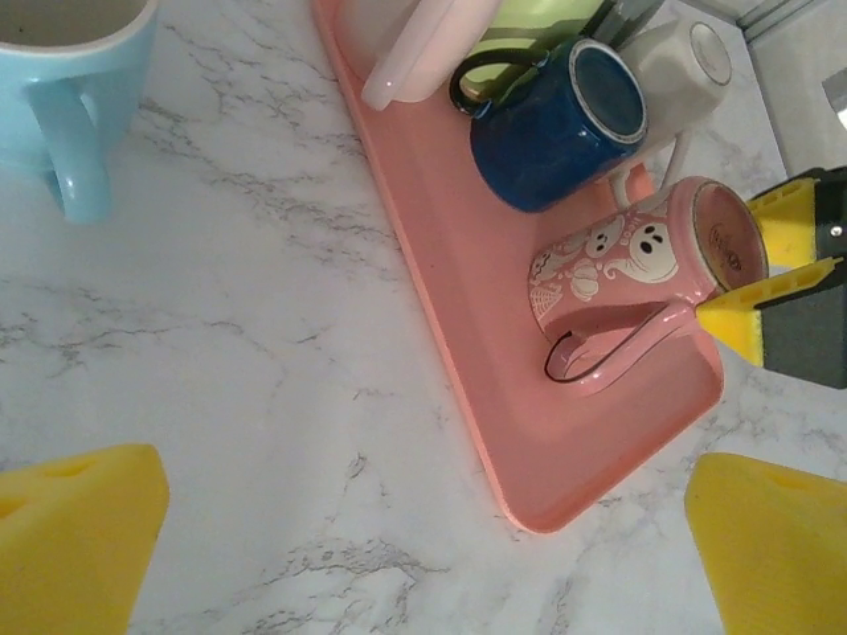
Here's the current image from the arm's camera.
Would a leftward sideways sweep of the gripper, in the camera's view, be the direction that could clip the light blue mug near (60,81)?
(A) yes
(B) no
(A)
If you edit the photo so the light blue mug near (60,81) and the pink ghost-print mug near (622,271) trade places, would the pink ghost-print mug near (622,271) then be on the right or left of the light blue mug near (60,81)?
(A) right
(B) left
(B)
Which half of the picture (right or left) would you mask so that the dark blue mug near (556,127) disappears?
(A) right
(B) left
(A)
